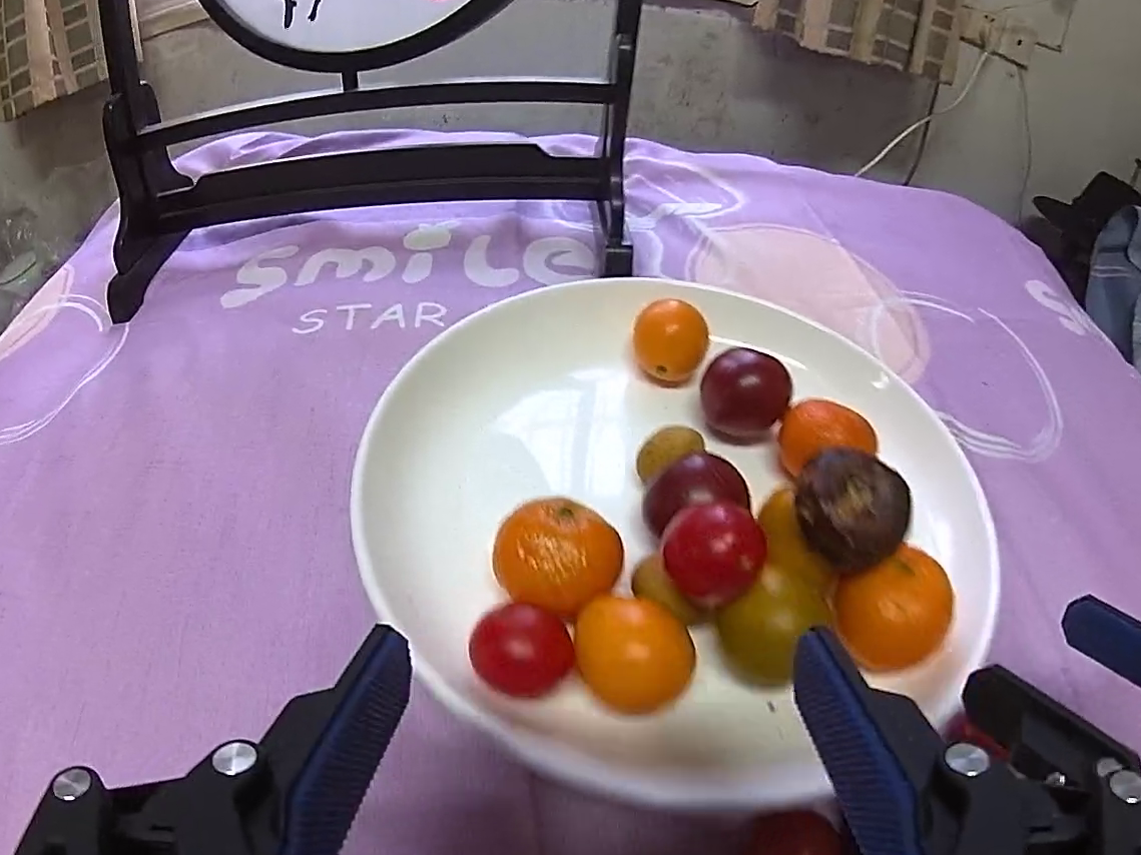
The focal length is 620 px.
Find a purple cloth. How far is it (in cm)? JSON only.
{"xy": [110, 571], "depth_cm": 20.0}
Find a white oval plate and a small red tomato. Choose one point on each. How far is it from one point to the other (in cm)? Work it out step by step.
White oval plate: pixel (528, 399), depth ≈ 27.8 cm
Small red tomato: pixel (522, 652), depth ≈ 17.2 cm
Offset across the image ≈ 8.6 cm
Depth offset = 27.8 − 17.2 = 10.6 cm
Distance = √(offset across the image² + depth offset²) = √(8.6² + 10.6²) = 13.6 cm
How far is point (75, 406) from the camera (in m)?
0.253
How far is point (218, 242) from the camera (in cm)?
37.8
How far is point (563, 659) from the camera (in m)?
0.176
